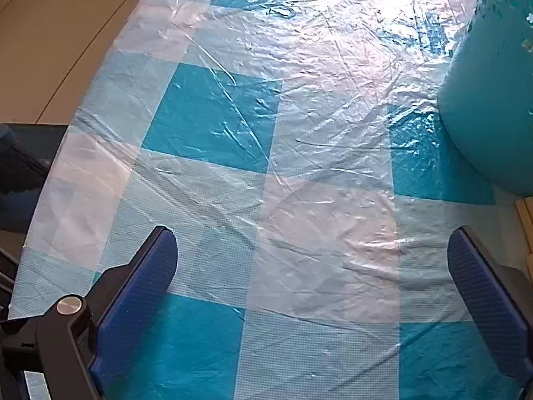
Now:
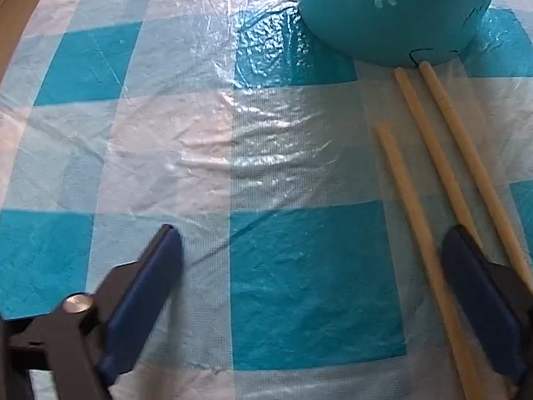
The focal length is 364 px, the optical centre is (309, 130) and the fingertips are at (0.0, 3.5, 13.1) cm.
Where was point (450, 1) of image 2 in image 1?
out of view
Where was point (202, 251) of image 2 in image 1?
[373, 359]
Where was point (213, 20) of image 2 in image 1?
[362, 107]
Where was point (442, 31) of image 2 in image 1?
out of view
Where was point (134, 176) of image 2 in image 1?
[294, 273]
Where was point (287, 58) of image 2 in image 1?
[438, 169]
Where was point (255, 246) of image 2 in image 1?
[421, 355]
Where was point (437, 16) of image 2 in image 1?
out of view
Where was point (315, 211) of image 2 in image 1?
[468, 324]
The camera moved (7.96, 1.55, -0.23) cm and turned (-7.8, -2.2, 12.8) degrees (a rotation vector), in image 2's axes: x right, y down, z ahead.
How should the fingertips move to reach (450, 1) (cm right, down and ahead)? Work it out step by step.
Match in image 1: out of view, so can't triangulate
Depth ≈ 12.9 cm
Right of the camera ≈ 5.5 cm
Down from the camera ≈ -5.1 cm
Offset = (right, down, depth) - fingertips = (5.5, -5.1, 12.9) - (0.0, 3.5, 13.1) = (5.5, -8.6, -0.2) cm
Would closing now pinch that exact spot? no
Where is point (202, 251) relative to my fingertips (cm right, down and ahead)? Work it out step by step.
Match in image 1: (373, 359)
Lens distortion: too large to triangulate
Depth ≈ 11.8 cm
Right of the camera ≈ -3.7 cm
Down from the camera ≈ 4.2 cm
Offset = (right, down, depth) - fingertips = (-3.7, 4.2, 11.8) - (0.0, 3.5, 13.1) = (-3.7, 0.7, -1.3) cm
Would closing now pinch that exact spot? maybe
